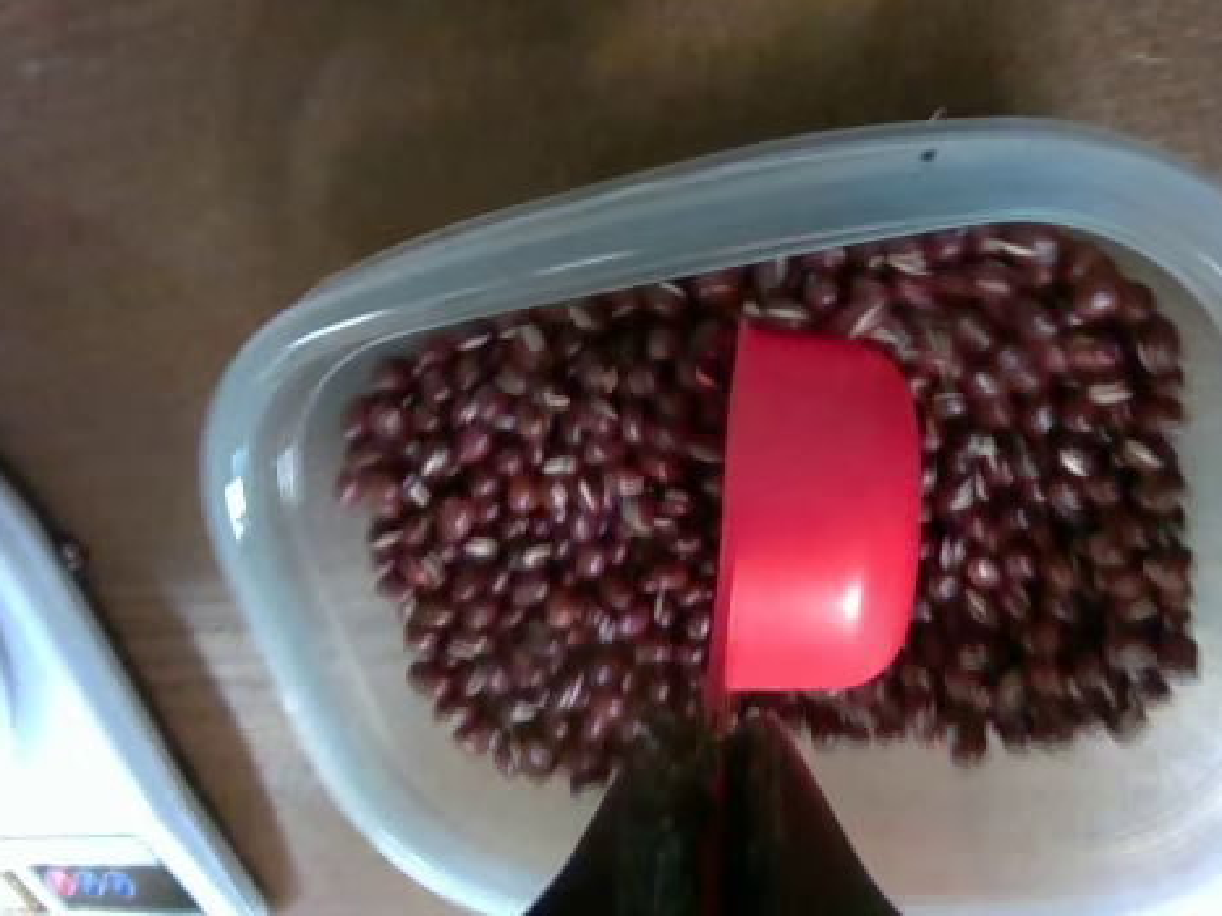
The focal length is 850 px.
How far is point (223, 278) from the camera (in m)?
0.209
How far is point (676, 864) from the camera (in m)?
0.063
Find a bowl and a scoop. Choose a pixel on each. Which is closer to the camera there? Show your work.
Bowl: pixel (1089, 825), depth ≈ 20.4 cm
Scoop: pixel (822, 422), depth ≈ 12.0 cm
Depths: 12.0 < 20.4
Answer: scoop
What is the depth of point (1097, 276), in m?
0.115
